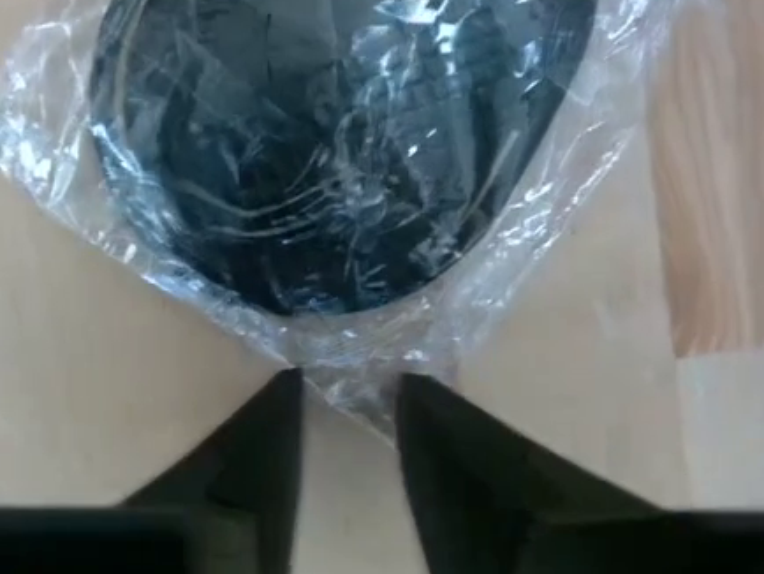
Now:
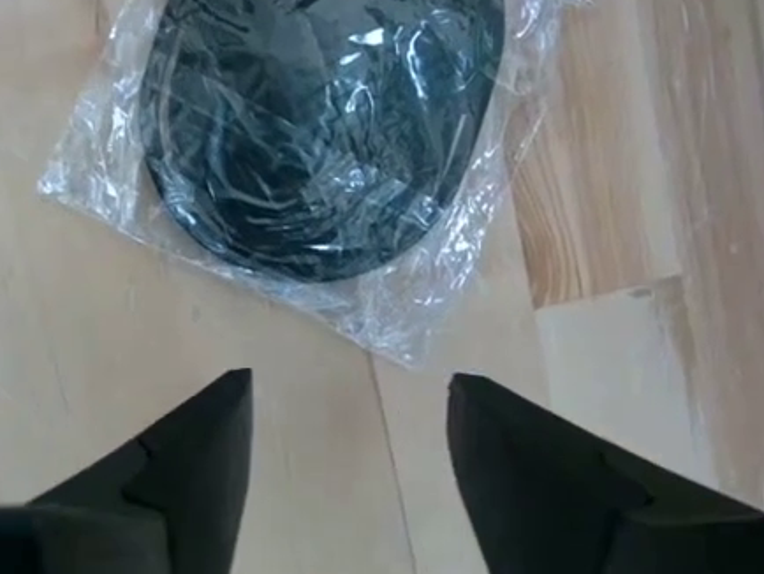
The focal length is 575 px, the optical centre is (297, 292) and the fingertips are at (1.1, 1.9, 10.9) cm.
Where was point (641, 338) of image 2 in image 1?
out of view
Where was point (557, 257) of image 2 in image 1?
[711, 295]
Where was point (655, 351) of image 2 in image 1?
out of view
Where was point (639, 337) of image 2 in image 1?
out of view
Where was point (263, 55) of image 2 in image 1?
[258, 13]
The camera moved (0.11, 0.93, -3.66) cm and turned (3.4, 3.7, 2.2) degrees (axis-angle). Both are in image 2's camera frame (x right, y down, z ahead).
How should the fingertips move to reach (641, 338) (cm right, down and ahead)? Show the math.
In image 1: out of view, so can't triangulate
Estimated depth ≈ 15.1 cm
Right of the camera = (x − centre x) × depth / focal length = (641 − 297) × 15.1 / 575 = 9.0 cm
Down from the camera = (y − centre y) × depth / focal length = (338 − 292) × 15.1 / 575 = 1.2 cm
Offset = (right, down, depth) − fingertips = (9.0, 1.2, 15.1) − (1.1, 1.9, 10.9) = (7.9, -0.7, 4.2) cm
Between the fingers? no
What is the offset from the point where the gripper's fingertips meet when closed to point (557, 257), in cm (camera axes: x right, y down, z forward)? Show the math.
In image 1: (711, 295)
Lens distortion: small
With the camera's turn undone = (711, 295) rotated by (-3.4, -3.7, -2.2) degrees = (658, 314)
Disparity in x = 658 − 557 = 101 px
Pixels from centre = 658 − 297 = 361 px
Depth = (focal length × move right − pixels from centre × move ahead) / disparity = (575 × 0.11 − 361 × (-3.66)) / 101 = (63.25 − (-1321.26)) / 101 = 1384.51 / 101 = 13.7 cm
Right of the camera = (x − centre x) × depth / focal length = (557 − 297) × 13.7 / 575 = 6.2 cm
Down from the camera = (y − centre y) × depth / focal length = (257 − 292) × 13.7 / 575 = -0.8 cm
Offset = (right, down, depth) − fingertips = (6.2, -0.8, 13.7) − (1.1, 1.9, 10.9) = (5.1, -2.7, 2.8) cm
Between the fingers? no
